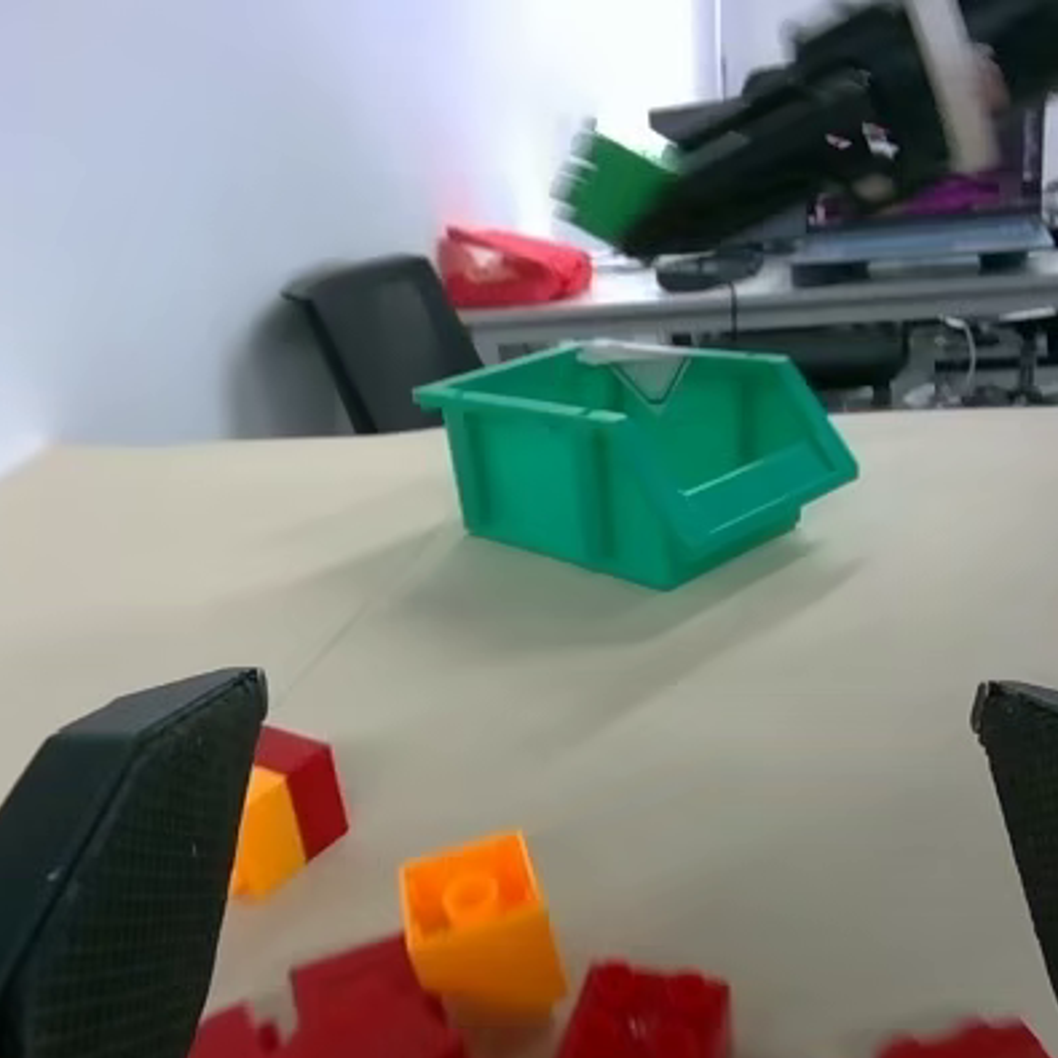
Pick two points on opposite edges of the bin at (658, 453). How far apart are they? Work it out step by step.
Actual size ≈ 18.3 cm
Edges: (461, 513), (820, 405)
Size in pixels = √((820 − 461)² + (513 − 405)²) = 375 px
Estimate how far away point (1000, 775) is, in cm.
10.0
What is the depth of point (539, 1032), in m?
0.240
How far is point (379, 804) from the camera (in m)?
0.342
